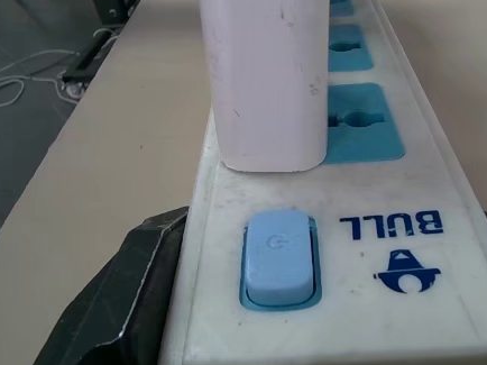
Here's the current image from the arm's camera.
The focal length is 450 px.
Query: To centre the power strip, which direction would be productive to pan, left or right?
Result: right
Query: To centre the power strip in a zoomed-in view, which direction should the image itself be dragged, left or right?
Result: left
